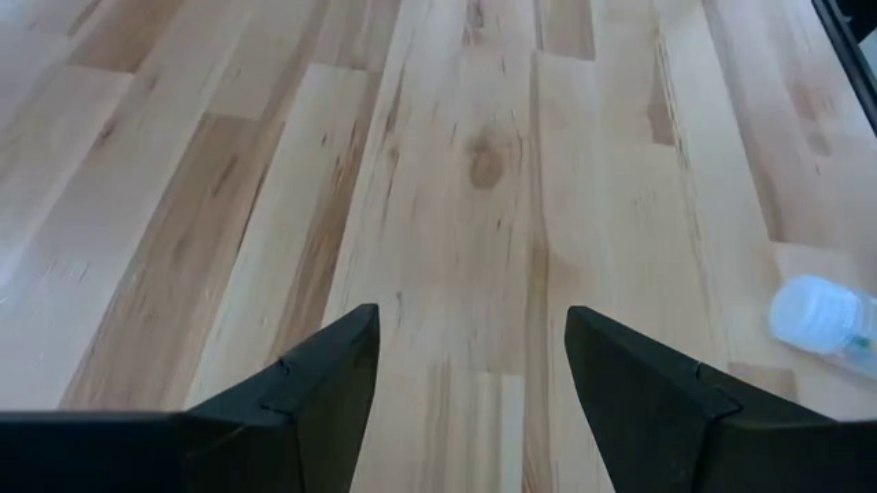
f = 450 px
To get my fingers lined up with the bottle, which way and how far do I move sideways? Answer: 15.2 centimetres right
How far in front of the end effector tip, along its axis, is the bottle? Answer: ~7.0 centimetres
